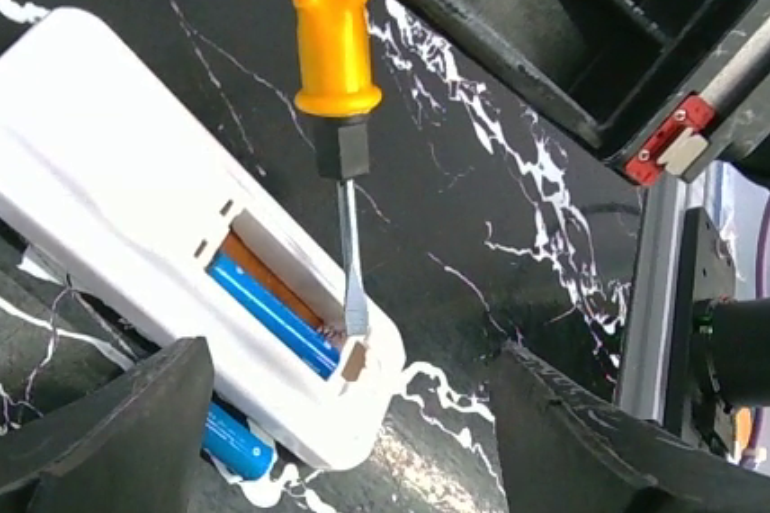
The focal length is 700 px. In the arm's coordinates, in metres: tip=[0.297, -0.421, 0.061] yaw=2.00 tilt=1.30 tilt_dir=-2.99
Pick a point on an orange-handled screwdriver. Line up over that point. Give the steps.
Orange-handled screwdriver: pixel (339, 94)
Spot straight below the gripper: (262, 373)
Offset right in the picture ~ -0.013 m (measured parallel to the ground, though from here the point appears right of the landing spot)
Offset up in the picture ~ 0.054 m
Picture right, in the arm's axes = (cos(yaw), sin(yaw)) = (cos(2.00), sin(2.00)) = (-0.416, 0.909)
Picture up, in the arm's axes = (-sin(yaw), cos(yaw)) = (-0.909, -0.416)
Move = offset right * picture right + offset up * picture up = -0.013 * (-0.416, 0.909) + 0.054 * (-0.909, -0.416) = (-0.044, -0.034) m
Goal = tip + move = (0.297, -0.421) + (-0.044, -0.034) = (0.253, -0.455) m
Distance to move = sqrt((-0.044)**2 + (-0.034)**2) = 0.056 m
Lined up before the move (within 0.02 m)? 0.056 >= 0.02, so no
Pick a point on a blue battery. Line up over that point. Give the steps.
Blue battery: pixel (306, 342)
Spot straight below the gripper: (262, 373)
Offset right in the picture ~ 0.012 m
Offset up in the picture ~ 0.009 m
Picture right, in the arm's axes = (cos(yaw), sin(yaw)) = (cos(2.00), sin(2.00)) = (-0.416, 0.909)
Picture up, in the arm's axes = (-sin(yaw), cos(yaw)) = (-0.909, -0.416)
Move = offset right * picture right + offset up * picture up = 0.012 * (-0.416, 0.909) + 0.009 * (-0.909, -0.416) = (-0.013, 0.007) m
Goal = tip + move = (0.297, -0.421) + (-0.013, 0.007) = (0.284, -0.414) m
Distance to move = sqrt((-0.013)**2 + 0.007**2) = 0.015 m
Lined up before the move (within 0.02 m)? 0.015 < 0.02, so yes
